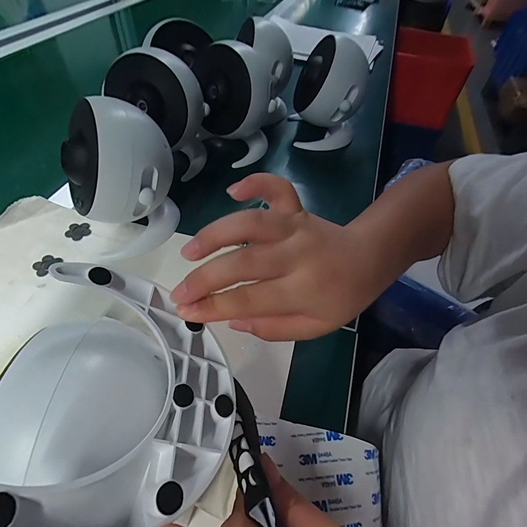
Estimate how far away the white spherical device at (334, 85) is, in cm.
48.8
